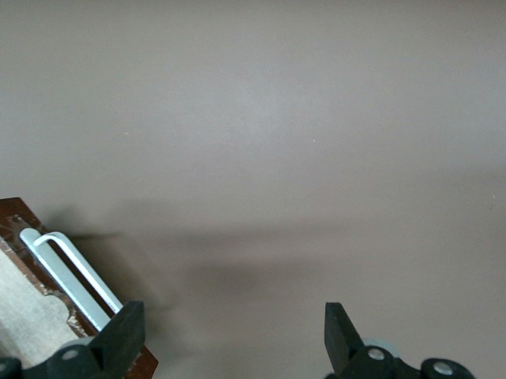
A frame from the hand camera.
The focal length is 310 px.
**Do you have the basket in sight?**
no

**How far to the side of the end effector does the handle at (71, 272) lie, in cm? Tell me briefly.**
Around 24.0 centimeters to the left.

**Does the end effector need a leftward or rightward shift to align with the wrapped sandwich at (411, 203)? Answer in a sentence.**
I'd need a view that shows the wrapped sandwich, and this one doesn't.

